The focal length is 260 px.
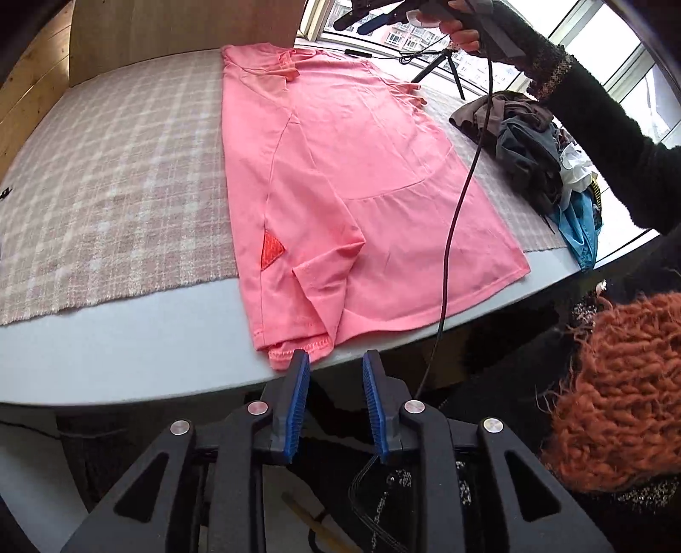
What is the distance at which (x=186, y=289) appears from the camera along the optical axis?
0.170 metres

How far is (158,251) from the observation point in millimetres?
171

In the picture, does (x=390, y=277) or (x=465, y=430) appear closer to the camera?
(x=465, y=430)

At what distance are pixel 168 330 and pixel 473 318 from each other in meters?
0.279

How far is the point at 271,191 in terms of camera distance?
21.8 centimetres

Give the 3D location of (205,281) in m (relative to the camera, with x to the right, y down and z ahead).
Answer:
(-0.098, -0.006, 0.177)

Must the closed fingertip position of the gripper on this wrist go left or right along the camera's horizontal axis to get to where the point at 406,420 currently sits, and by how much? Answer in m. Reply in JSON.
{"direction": "right", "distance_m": 0.022}

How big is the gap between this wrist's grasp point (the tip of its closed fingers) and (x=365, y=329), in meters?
0.067

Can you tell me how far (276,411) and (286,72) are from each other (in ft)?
1.452

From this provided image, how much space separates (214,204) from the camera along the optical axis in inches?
7.88

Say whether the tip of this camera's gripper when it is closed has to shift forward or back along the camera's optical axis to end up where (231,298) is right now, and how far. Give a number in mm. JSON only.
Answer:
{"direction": "forward", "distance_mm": 49}

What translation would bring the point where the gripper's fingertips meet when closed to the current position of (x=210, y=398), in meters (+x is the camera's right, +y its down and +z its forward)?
(-0.089, 0.042, 0.026)

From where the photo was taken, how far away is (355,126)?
301 millimetres

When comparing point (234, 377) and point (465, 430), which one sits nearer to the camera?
point (465, 430)

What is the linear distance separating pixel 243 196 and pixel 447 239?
0.217m

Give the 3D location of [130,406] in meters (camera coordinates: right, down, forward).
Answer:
(-0.149, 0.085, 0.130)

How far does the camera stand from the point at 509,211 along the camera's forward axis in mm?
372

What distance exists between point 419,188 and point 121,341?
0.339 meters

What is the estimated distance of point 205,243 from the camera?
0.186 m

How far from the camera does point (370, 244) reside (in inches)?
9.05

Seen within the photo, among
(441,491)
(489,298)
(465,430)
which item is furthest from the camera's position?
(489,298)

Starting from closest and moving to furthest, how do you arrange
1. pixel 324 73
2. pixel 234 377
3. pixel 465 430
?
pixel 465 430 < pixel 234 377 < pixel 324 73

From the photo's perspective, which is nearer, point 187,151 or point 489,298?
point 187,151

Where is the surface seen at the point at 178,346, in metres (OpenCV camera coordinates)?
(-0.110, 0.040, 0.154)

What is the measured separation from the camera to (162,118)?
0.217 m

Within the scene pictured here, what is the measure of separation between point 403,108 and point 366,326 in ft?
1.358

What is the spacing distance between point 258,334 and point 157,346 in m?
0.076
